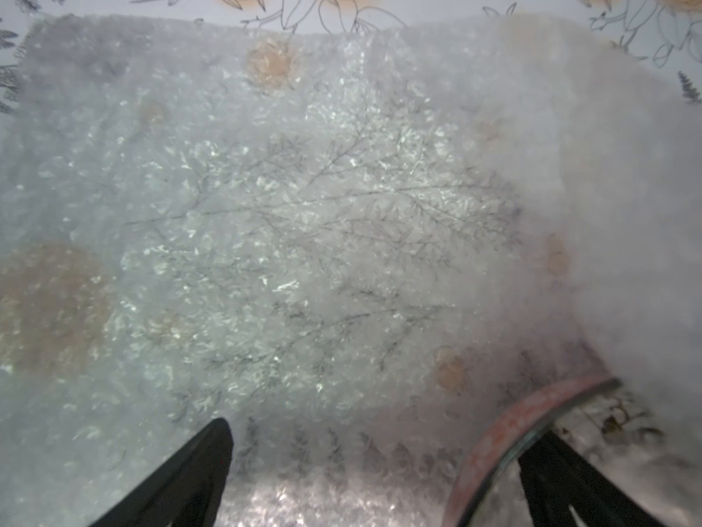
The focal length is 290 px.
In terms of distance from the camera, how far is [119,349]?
4.57 inches

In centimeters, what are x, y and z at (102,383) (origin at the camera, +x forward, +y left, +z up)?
(11.6, 9.1, -4.2)

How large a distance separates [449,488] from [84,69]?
0.205 meters

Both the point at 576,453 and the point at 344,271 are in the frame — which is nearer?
the point at 576,453

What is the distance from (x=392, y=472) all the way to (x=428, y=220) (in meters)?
0.093

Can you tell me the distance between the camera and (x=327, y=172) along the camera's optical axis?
0.383ft

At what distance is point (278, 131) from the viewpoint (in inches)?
4.61

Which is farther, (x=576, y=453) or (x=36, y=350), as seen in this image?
(x=36, y=350)

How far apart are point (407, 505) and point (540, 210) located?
0.399 ft

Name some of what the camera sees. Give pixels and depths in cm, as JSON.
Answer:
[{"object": "bowl", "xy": [532, 428], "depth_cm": 7.7}]

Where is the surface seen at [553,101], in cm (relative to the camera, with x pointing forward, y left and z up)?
(11.7, -8.4, 6.3)

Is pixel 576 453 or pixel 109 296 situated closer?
pixel 576 453

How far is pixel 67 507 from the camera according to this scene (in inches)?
4.53

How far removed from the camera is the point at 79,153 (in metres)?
0.117

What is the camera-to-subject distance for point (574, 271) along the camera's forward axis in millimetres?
116

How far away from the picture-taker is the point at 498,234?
11.6 centimetres

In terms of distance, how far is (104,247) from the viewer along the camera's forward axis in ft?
0.383

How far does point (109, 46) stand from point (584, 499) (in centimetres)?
19.5
